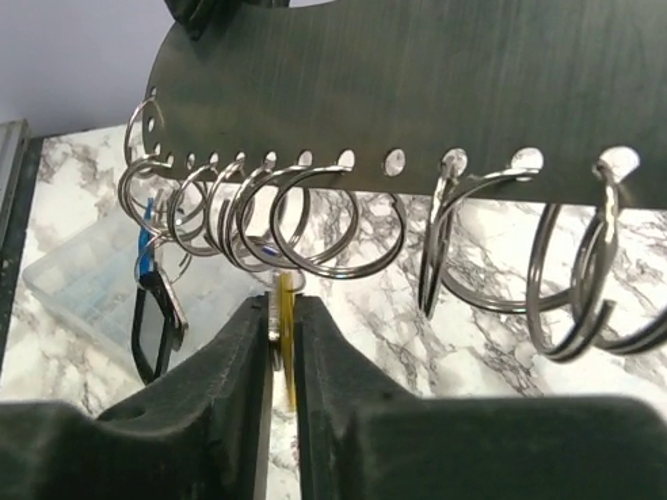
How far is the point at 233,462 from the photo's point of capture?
0.259ft

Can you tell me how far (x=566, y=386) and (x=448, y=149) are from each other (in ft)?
1.218

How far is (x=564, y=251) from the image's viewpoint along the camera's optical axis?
1.645 ft

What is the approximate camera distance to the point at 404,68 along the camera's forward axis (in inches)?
3.17

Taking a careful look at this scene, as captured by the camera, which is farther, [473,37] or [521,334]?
[521,334]

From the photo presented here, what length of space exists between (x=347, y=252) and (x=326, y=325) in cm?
38.7

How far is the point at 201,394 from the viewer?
3.12 inches

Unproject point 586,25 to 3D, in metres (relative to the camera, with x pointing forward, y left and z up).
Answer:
(0.063, -0.029, 0.026)

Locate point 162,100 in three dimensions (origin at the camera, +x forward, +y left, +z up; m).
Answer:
(0.130, 0.043, 0.037)

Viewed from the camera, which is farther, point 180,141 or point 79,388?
point 79,388

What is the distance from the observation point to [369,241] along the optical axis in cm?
51.4

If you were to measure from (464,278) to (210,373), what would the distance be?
0.410 m

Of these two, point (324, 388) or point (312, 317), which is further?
point (312, 317)

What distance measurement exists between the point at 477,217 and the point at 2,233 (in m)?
0.493

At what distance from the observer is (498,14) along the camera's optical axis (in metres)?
0.071

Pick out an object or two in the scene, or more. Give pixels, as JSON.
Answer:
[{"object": "keyring", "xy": [450, 172]}, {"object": "thin yellow key", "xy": [288, 365]}, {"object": "rings", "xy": [327, 229]}]

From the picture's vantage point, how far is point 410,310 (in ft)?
1.469

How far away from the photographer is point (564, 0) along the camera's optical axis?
0.065m
